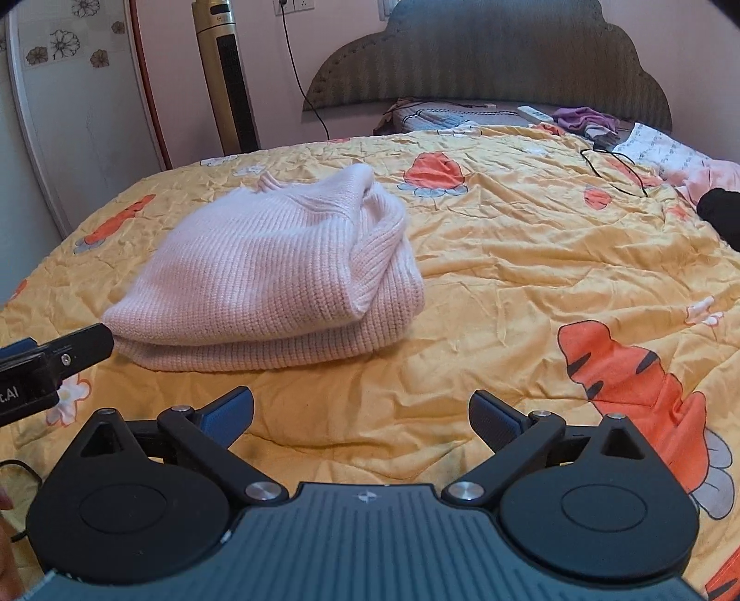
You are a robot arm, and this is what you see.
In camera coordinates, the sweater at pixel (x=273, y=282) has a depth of 211 millimeters.
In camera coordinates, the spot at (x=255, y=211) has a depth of 303 millimeters.
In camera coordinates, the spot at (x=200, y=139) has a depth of 1385 millimeters.
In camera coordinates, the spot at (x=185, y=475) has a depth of 57 millimeters.
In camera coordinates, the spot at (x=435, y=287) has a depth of 284 millimeters.
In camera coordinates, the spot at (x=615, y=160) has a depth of 551 millimeters.
